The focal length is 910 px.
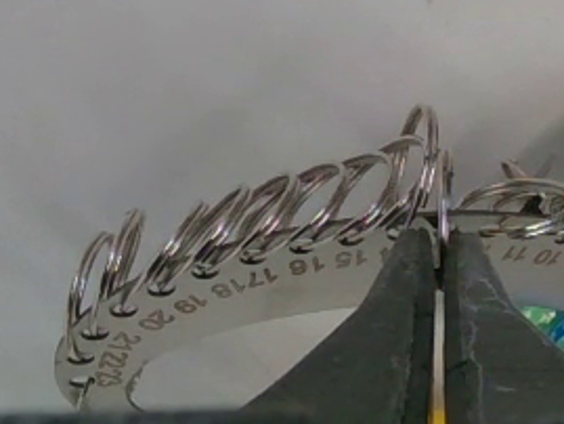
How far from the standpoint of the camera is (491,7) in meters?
0.233

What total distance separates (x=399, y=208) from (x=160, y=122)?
12.1 centimetres

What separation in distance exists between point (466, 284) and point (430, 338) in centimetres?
1.6

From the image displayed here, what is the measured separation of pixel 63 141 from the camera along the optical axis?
0.845ft

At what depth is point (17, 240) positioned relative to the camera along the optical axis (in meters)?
0.258

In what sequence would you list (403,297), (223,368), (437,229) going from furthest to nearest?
1. (223,368)
2. (437,229)
3. (403,297)

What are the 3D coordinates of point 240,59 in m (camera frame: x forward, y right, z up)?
(0.248, -0.010, 0.041)

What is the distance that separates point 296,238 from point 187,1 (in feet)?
0.418

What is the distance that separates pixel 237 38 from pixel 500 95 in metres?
0.073

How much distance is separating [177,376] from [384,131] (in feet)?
0.271

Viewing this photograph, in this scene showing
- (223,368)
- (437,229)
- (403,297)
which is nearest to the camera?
(403,297)

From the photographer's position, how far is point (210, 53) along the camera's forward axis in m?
0.250

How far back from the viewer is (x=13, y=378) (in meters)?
0.255

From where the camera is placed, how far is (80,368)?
0.526ft

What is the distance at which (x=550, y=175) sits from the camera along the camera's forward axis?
22.7cm

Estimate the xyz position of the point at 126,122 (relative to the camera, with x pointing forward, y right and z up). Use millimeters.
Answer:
(254, -40, 24)

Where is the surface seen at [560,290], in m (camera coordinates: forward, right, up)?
(0.169, 0.054, -0.015)

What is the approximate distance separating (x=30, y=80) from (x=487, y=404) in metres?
0.209

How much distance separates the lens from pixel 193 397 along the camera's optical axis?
0.801ft

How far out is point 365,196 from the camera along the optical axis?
198mm

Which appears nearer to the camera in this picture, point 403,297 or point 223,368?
point 403,297
